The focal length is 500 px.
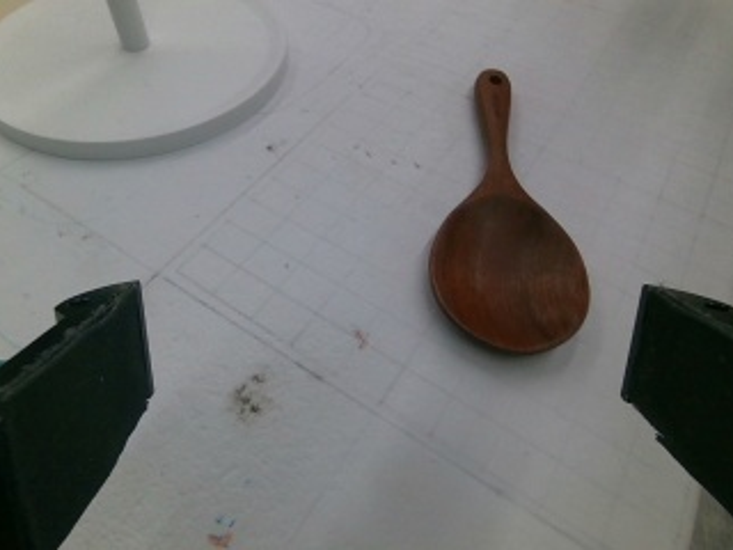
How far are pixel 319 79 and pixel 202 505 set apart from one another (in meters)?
0.273

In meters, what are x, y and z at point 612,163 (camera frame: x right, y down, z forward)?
(0.150, -0.068, 0.312)

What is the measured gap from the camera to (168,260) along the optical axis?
0.243 m

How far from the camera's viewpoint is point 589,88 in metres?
0.357

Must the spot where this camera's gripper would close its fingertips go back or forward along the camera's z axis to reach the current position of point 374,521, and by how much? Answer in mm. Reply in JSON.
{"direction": "forward", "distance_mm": 70}

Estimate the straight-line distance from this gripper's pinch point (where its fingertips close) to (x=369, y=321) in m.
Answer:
0.120

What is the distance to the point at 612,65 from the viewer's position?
14.84 inches

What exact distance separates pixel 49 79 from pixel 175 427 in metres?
0.251

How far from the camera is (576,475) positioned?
20.1cm

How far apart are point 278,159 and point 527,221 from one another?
0.473 feet

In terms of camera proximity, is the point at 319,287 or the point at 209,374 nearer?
the point at 209,374

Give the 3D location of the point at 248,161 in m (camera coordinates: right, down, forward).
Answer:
(-0.070, -0.067, 0.289)

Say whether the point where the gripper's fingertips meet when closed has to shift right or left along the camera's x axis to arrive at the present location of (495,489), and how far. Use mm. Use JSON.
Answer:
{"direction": "right", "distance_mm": 47}

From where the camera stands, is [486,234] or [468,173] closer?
[486,234]

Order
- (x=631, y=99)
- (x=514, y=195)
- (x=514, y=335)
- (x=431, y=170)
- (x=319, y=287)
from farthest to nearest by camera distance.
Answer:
(x=631, y=99)
(x=431, y=170)
(x=514, y=195)
(x=319, y=287)
(x=514, y=335)

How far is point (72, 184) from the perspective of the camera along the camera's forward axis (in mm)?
268

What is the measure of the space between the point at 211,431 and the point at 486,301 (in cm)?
13.4

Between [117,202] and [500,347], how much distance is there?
210mm

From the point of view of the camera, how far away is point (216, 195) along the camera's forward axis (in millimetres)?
271

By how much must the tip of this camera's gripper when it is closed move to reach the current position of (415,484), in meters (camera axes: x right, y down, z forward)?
(0.016, 0.074, 0.079)

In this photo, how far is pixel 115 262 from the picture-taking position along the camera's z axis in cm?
24.0

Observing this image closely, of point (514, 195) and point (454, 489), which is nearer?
point (454, 489)

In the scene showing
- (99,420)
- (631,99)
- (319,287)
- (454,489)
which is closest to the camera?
(99,420)

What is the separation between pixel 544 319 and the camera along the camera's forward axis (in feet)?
0.748

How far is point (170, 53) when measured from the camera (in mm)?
329

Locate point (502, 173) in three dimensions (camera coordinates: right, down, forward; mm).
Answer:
(75, -56, 280)

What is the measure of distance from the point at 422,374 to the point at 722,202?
0.216m
